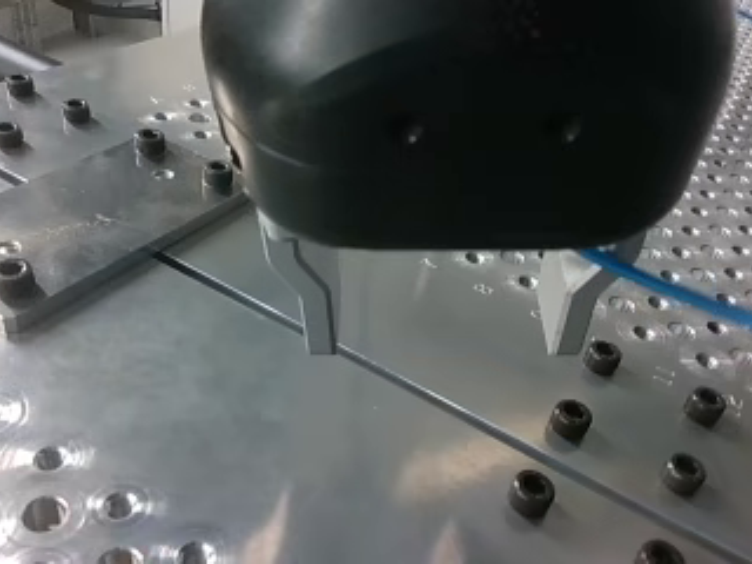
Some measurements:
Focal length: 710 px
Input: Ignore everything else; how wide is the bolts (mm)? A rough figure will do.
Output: about 10 mm
